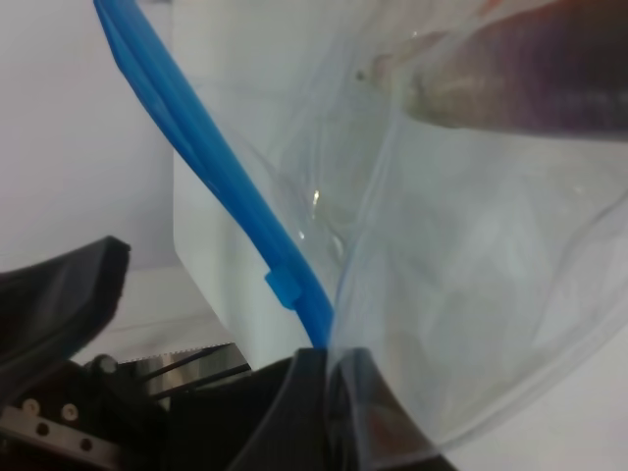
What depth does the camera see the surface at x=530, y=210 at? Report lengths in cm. about 27.4 cm
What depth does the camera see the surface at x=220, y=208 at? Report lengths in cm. about 65.8 cm
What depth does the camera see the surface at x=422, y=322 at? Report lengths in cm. about 35.4 cm
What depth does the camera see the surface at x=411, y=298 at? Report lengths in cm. about 36.0 cm
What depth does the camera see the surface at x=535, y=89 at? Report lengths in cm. about 25.3 cm
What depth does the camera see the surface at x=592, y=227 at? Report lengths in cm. about 24.7 cm
